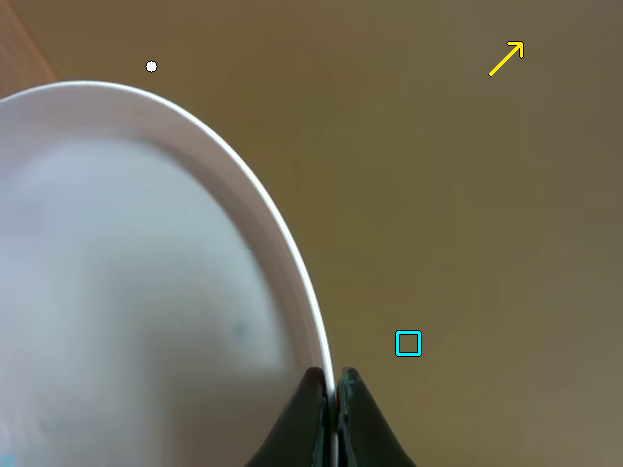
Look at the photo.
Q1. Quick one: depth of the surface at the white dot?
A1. 0.491 meters

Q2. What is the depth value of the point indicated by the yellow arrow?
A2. 0.377 meters

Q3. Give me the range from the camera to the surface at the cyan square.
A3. 0.568 meters

